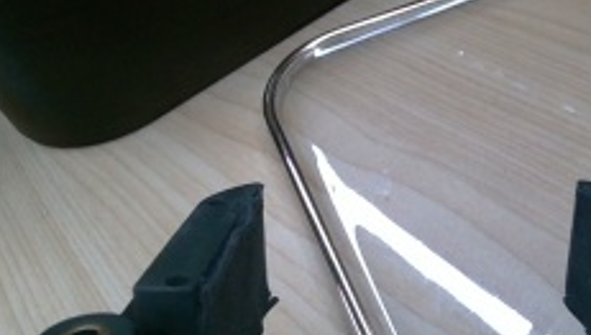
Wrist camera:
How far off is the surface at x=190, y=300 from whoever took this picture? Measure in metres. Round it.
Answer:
Approximately 0.07 metres.
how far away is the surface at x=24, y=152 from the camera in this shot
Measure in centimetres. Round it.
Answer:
Approximately 23 centimetres.
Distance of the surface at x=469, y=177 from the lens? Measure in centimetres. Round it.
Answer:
Approximately 17 centimetres.
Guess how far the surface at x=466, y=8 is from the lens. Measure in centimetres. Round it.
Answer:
Approximately 23 centimetres.
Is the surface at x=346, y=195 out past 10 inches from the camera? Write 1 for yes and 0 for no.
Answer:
0
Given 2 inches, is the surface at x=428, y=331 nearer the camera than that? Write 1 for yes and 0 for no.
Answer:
0
